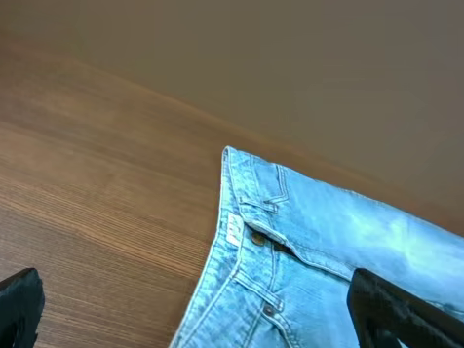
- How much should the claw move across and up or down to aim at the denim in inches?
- Move 2.6 in right and 6.1 in down to align with the denim.
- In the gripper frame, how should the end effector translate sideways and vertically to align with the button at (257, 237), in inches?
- The in-plane displacement from the gripper axis to the button at (257, 237) amounts to 2.6 in right and 5.9 in down.
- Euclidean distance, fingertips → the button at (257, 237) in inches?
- 10.7 in, roughly.
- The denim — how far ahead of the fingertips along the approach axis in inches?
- About 5.4 in, forward only.
